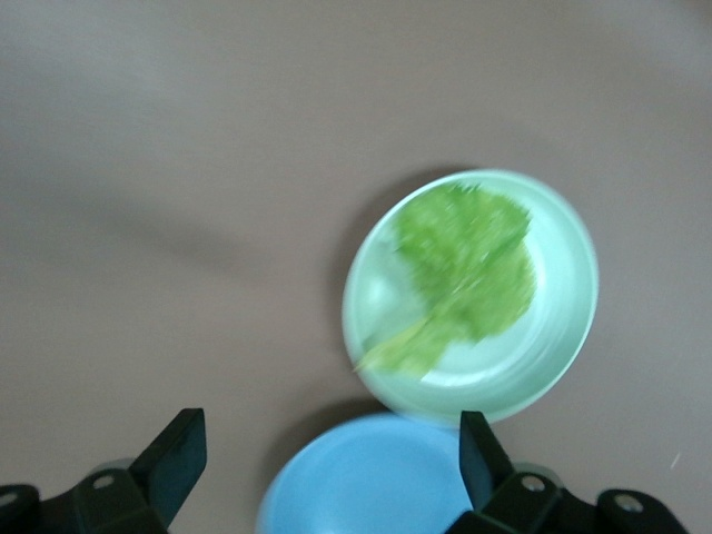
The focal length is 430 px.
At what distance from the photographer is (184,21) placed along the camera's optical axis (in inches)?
11.06

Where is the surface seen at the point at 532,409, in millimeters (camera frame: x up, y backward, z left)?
(-124, -384, -155)

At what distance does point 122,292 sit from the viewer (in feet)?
1.023

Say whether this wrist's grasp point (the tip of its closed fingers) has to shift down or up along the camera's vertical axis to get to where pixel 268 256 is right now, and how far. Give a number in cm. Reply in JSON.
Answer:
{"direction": "up", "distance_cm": 7.4}

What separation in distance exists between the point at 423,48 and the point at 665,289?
0.294 meters

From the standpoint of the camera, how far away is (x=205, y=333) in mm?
327

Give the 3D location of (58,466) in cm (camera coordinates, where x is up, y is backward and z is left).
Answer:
(-15.2, -33.3, 23.4)

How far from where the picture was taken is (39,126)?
0.282 metres

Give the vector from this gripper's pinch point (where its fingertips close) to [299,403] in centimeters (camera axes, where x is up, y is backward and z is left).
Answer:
(-4.5, -18.6, 3.8)

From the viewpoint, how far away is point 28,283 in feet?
0.989

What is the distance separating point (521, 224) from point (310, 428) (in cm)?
23.5

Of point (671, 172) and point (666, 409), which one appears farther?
point (666, 409)

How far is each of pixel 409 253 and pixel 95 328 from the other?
23.9cm

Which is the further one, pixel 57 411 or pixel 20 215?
pixel 57 411

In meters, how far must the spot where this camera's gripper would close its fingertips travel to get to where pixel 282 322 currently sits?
0.179

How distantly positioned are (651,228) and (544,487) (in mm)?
342

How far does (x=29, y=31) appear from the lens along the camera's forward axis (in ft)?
0.887

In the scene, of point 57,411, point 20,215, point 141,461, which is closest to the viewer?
point 141,461

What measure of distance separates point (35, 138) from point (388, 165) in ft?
0.786

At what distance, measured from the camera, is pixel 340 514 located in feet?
1.205

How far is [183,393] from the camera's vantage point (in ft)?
1.098

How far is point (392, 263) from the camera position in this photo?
326mm

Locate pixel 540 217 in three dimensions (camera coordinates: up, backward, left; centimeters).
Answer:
(4.1, -32.8, -13.8)

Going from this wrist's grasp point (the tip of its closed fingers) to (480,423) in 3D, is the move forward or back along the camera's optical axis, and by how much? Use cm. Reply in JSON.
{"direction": "back", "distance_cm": 2.8}

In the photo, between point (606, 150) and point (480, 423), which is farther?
point (606, 150)

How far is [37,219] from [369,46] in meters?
0.260

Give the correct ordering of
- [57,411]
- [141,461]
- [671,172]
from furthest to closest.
[671,172]
[57,411]
[141,461]
